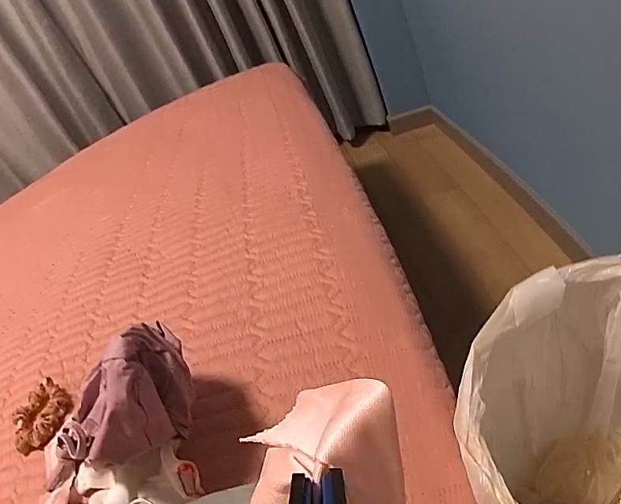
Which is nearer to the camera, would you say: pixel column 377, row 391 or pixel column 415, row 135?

pixel column 377, row 391

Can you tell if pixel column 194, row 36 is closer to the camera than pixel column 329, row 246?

nope

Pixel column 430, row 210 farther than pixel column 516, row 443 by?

1.00m

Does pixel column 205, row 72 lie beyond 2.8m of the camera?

nope

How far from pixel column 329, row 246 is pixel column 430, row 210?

0.96m

